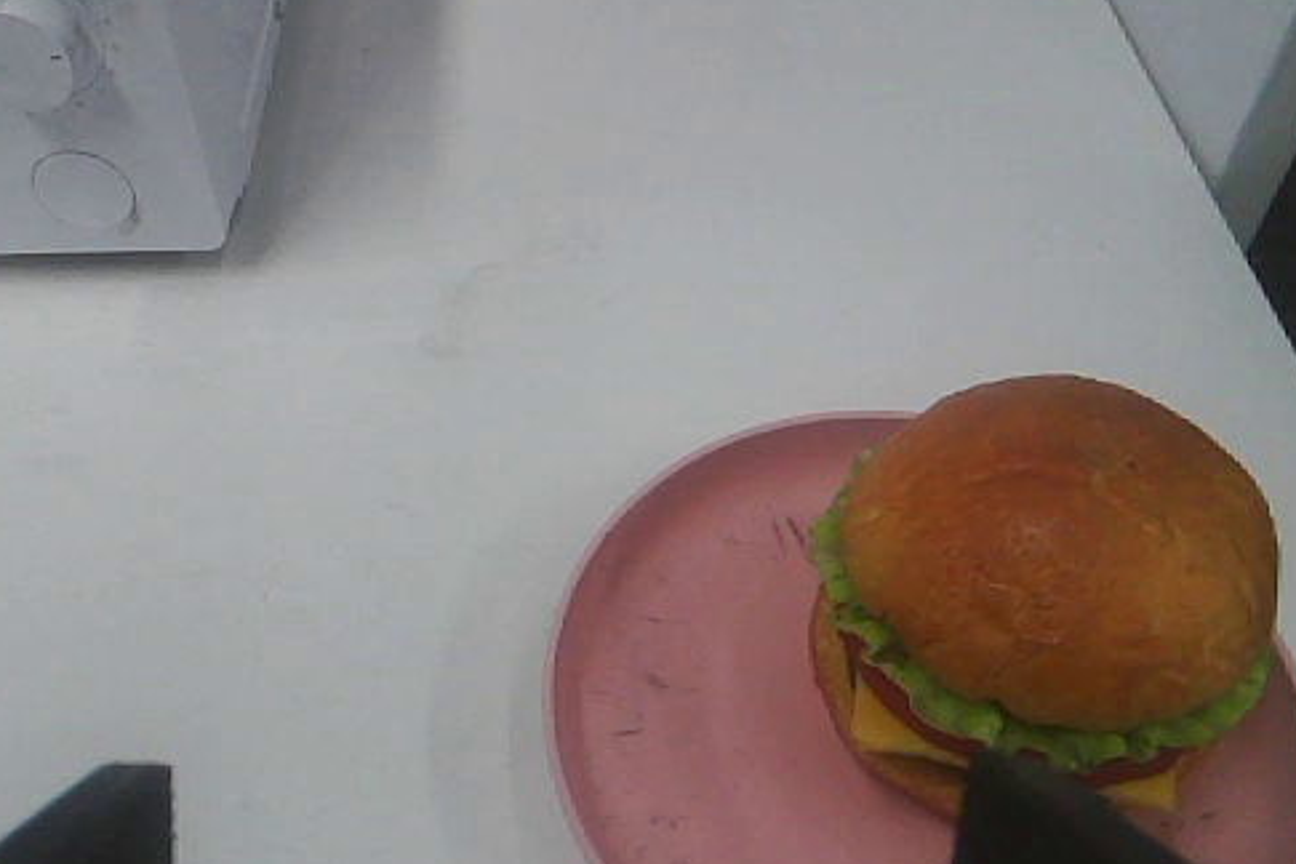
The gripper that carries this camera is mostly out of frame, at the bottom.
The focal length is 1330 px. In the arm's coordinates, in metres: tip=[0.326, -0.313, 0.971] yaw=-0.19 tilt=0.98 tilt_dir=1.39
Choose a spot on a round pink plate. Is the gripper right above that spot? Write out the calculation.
Round pink plate: pixel (681, 724)
Spot straight below the gripper: below the image
Offset right in the image ≈ 0.037 m
Offset up in the image ≈ 0.129 m
Image right, in the arm's axes = (cos(yaw), sin(yaw)) = (cos(-0.19), sin(-0.19)) = (0.982, -0.189)
Image up, in the arm's axes = (-sin(yaw), cos(yaw)) = (0.189, 0.982)
Move = offset right * image right + offset up * image up = 0.037 * (0.982, -0.189) + 0.129 * (0.189, 0.982) = (0.061, 0.120) m
Target = tip + move = (0.326, -0.313) + (0.061, 0.120) = (0.387, -0.193) m
Length of the move = sqrt(0.061^2 + 0.120^2) = 0.135 m
Lined up (within 0.02 m)? 0.135 >= 0.02, so no
